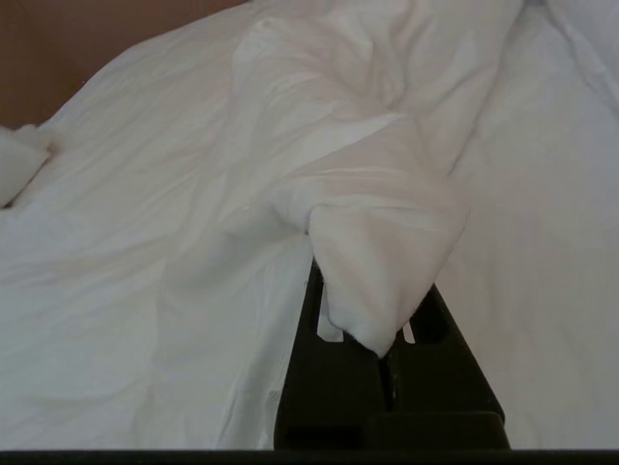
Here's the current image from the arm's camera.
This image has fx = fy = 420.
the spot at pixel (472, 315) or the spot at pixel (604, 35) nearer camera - the spot at pixel (472, 315)
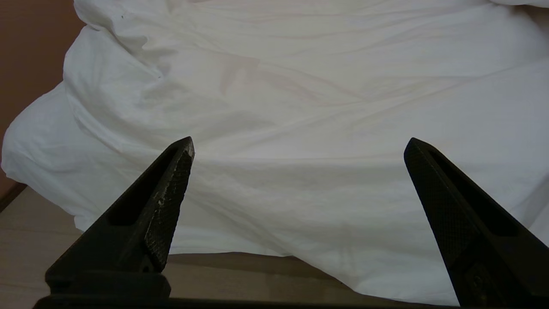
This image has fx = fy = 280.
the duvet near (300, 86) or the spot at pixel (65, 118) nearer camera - the duvet near (300, 86)
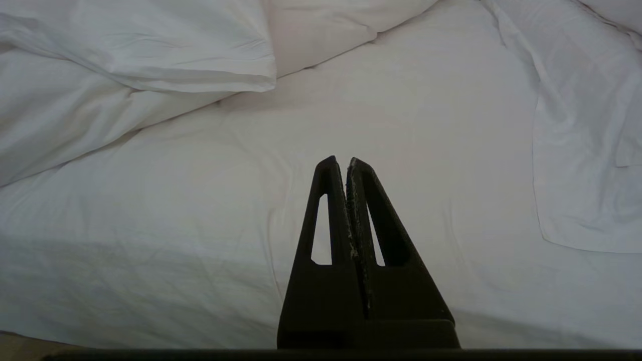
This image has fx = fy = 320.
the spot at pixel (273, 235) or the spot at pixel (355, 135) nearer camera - the spot at pixel (273, 235)
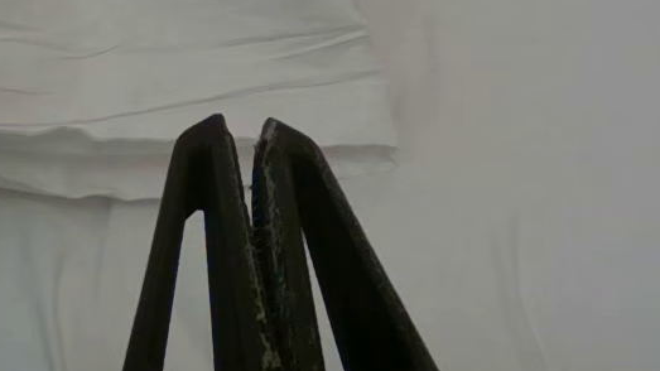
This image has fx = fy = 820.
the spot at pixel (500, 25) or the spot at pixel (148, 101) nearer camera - the spot at pixel (148, 101)
